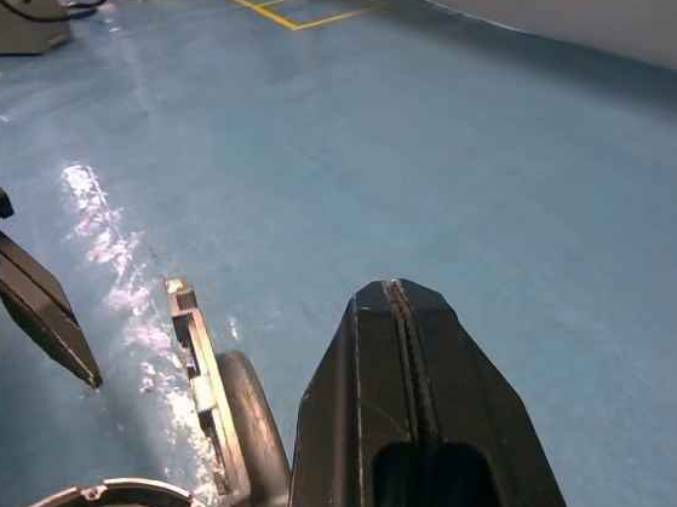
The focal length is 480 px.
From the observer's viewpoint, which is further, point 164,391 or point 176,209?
point 176,209

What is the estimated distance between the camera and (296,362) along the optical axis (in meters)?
0.229

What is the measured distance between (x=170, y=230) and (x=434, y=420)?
0.928 feet

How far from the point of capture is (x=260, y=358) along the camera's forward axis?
232mm

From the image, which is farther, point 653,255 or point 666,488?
point 653,255

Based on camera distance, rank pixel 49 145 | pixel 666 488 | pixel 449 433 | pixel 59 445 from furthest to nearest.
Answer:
pixel 49 145 > pixel 59 445 > pixel 666 488 > pixel 449 433

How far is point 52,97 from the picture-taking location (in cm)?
49.9

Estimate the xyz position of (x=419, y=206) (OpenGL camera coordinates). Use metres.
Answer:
(0.054, 0.032, -0.319)

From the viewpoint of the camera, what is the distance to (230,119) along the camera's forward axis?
43.4cm

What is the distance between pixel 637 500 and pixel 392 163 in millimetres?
252

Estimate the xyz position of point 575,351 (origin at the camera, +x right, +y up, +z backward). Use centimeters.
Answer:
(11.3, -4.7, -22.9)

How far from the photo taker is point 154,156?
392 mm

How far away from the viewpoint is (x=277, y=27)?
0.629 metres

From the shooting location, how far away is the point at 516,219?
0.304m

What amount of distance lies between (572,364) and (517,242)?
8.7 cm

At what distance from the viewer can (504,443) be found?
0.062 metres

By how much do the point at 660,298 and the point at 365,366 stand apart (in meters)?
0.245

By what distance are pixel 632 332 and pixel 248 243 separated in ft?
0.706

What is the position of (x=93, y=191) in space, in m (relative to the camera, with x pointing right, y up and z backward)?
(-0.185, 0.047, -0.358)

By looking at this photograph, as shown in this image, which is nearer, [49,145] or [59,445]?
[59,445]

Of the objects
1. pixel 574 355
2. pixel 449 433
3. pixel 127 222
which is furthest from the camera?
pixel 127 222

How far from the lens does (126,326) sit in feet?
0.829

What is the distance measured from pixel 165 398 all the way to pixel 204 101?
13.16 inches
